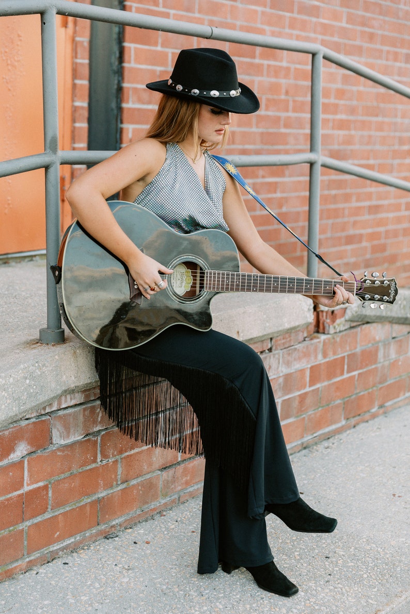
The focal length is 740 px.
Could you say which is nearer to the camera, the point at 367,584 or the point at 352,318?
the point at 367,584

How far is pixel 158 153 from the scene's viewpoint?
93.6 inches

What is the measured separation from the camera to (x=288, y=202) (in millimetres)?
4320

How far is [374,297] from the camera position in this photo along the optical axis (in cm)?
264

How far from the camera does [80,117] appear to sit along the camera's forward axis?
3.57 metres

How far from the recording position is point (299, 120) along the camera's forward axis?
4.31 meters

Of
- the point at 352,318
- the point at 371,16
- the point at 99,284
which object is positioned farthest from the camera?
the point at 371,16

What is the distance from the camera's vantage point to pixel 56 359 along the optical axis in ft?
7.48

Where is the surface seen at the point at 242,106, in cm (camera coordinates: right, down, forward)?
(12, -65, 238)

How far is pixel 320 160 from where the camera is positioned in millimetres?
3229

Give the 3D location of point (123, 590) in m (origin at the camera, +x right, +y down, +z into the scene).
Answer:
(-0.25, 0.87, 2.26)

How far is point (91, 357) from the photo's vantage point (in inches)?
94.0

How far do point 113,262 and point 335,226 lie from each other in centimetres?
270

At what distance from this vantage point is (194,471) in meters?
2.94

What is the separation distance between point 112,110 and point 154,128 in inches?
45.8

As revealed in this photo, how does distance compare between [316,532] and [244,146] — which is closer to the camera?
[316,532]

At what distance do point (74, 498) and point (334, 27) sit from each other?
3.25m

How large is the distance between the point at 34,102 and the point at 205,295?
1.72 metres

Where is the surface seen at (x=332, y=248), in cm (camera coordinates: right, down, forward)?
(81, -37, 466)

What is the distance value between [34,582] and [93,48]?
7.93 feet

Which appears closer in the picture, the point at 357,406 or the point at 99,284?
the point at 99,284

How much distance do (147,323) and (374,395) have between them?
6.65ft

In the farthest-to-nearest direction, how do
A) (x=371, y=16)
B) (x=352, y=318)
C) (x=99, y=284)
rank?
1. (x=371, y=16)
2. (x=352, y=318)
3. (x=99, y=284)
